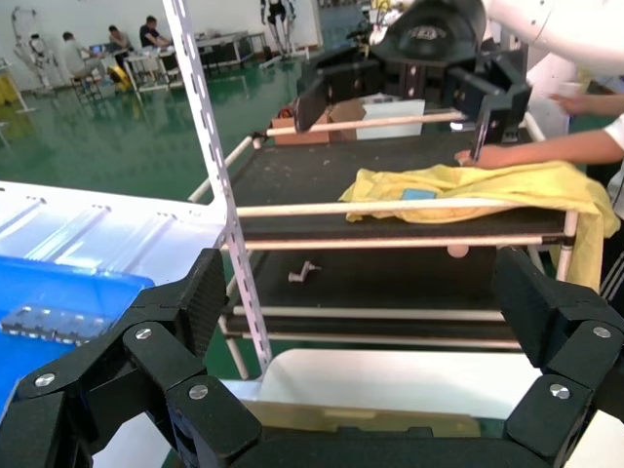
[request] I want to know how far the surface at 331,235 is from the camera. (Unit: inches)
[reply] 43.4 in
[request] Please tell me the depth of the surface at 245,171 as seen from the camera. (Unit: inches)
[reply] 60.7 in
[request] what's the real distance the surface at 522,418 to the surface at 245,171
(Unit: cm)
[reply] 151.6 cm
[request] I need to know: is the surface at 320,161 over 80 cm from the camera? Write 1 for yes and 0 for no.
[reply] 1
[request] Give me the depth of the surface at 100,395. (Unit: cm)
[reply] 9.8 cm
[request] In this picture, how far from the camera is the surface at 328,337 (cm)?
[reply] 123.7 cm
